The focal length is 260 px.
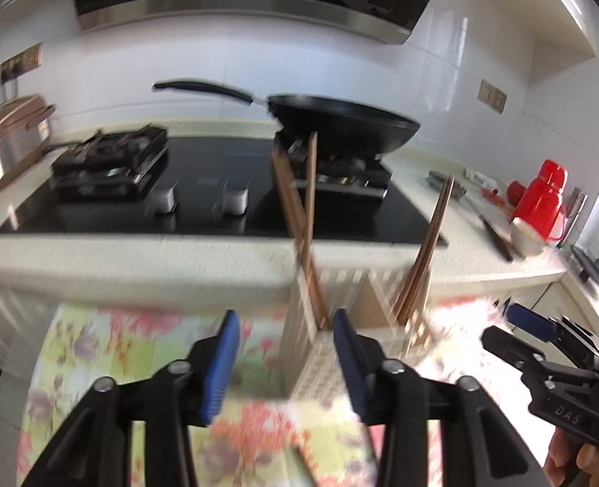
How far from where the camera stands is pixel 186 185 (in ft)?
1.342

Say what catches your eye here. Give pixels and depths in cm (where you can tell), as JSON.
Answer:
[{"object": "red flask", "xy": [541, 202]}, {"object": "silver cooker", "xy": [1, 146]}, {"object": "black wok", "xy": [344, 120], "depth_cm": 35.9}, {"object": "floral cloth", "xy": [116, 356], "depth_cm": 24.8}, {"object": "black gas hob", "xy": [211, 193], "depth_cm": 39.7}, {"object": "white slotted utensil holder", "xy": [314, 356], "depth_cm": 18.6}]

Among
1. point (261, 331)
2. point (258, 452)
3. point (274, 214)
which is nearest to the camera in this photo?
point (258, 452)

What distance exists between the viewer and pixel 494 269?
38.2 cm

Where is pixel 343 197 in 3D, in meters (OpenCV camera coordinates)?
(0.079, -0.082, 0.464)

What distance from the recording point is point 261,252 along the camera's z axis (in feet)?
1.018

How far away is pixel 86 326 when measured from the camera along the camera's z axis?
0.263 m

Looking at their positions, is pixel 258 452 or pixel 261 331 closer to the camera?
pixel 258 452

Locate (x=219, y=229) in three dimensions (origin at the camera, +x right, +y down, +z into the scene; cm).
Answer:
(-10.2, -1.9, 32.9)

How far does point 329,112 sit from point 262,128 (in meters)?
0.418

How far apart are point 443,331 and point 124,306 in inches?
19.42

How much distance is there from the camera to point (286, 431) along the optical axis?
23.0 centimetres

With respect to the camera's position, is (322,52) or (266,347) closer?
(266,347)

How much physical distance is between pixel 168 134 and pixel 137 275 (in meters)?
0.557

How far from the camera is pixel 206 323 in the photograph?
321 millimetres

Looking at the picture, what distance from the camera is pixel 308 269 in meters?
0.218

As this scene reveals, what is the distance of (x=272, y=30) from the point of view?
555mm

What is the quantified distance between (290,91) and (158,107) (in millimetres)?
397
